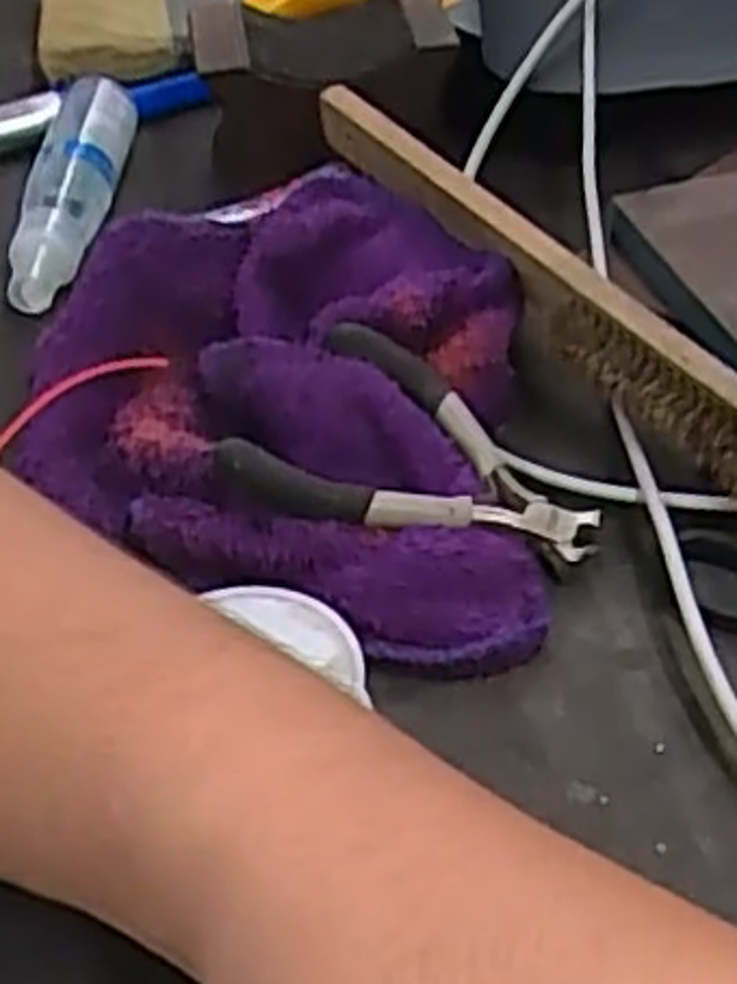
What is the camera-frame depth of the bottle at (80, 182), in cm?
48.5
